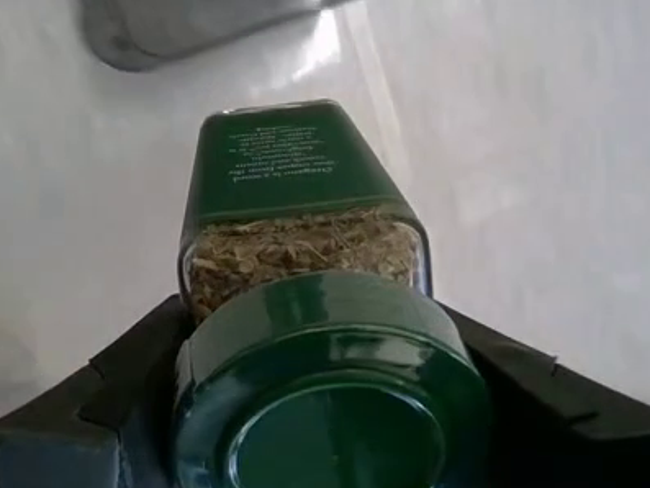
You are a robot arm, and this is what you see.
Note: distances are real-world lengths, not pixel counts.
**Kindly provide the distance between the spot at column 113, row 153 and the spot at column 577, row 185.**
roughly 11.3 in

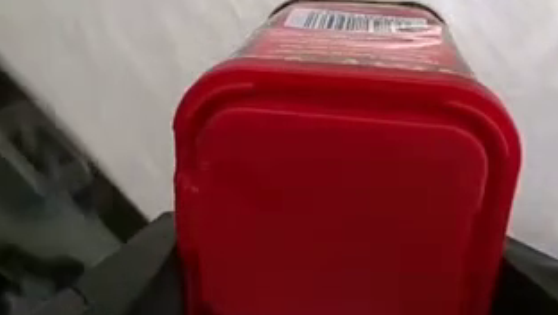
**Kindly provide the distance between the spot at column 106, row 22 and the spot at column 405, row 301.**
roughly 10.2 in

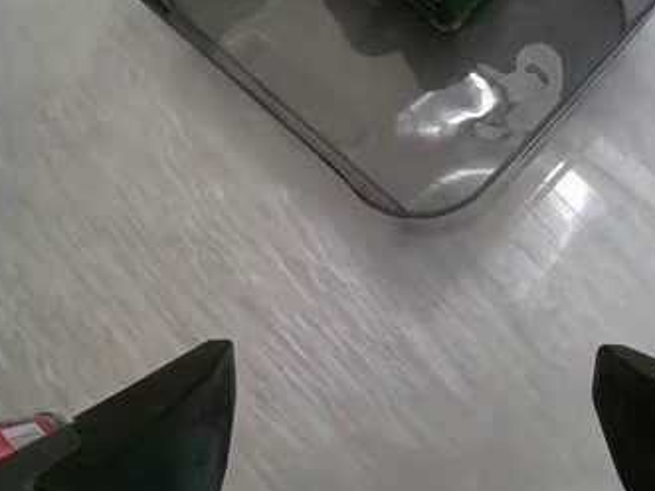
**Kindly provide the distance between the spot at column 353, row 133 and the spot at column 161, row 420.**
roughly 8.0 in

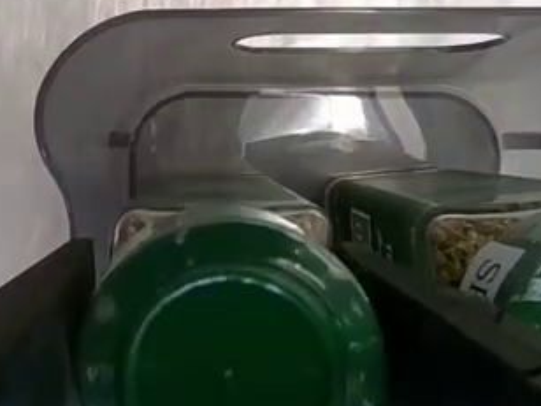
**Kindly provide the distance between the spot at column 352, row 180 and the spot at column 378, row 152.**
roughly 0.9 in

